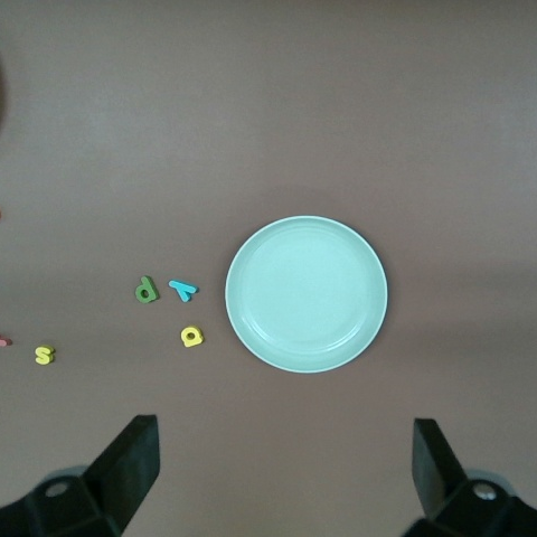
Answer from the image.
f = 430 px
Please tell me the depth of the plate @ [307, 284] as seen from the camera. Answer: The camera is 0.55 m from the plate @ [307, 284].
